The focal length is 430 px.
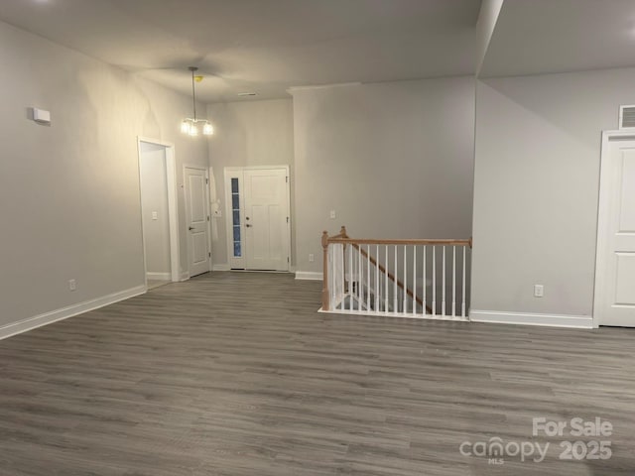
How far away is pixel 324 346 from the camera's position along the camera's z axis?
400cm

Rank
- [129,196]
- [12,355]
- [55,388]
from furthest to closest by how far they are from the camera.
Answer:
[129,196] → [12,355] → [55,388]

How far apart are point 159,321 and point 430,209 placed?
4.25 metres

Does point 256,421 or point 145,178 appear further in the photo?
point 145,178

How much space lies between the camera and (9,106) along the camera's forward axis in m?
4.38

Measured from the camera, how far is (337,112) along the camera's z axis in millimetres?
6965

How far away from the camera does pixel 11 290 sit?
441 centimetres

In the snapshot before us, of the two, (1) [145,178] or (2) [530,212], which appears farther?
(1) [145,178]

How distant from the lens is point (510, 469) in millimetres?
2186

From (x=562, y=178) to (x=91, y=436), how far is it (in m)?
4.65

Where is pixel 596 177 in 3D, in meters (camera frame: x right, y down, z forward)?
(2.84, -0.62, 4.32)

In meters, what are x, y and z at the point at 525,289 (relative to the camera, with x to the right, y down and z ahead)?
(2.23, 0.55, 4.57)

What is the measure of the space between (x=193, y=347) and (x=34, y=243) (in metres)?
2.25

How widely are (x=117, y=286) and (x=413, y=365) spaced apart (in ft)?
14.2

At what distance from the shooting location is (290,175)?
25.8 ft

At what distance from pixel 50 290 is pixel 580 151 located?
5946 millimetres

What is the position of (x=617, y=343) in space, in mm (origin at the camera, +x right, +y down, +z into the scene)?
(2832, 997, 4016)

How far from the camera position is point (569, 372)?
3.36m

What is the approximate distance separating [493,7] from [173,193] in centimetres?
554

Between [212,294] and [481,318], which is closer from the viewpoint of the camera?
[481,318]

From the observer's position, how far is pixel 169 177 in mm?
7105

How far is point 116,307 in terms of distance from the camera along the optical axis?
5.56 m

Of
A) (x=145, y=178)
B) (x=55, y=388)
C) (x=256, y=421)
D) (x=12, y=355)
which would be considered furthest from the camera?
(x=145, y=178)
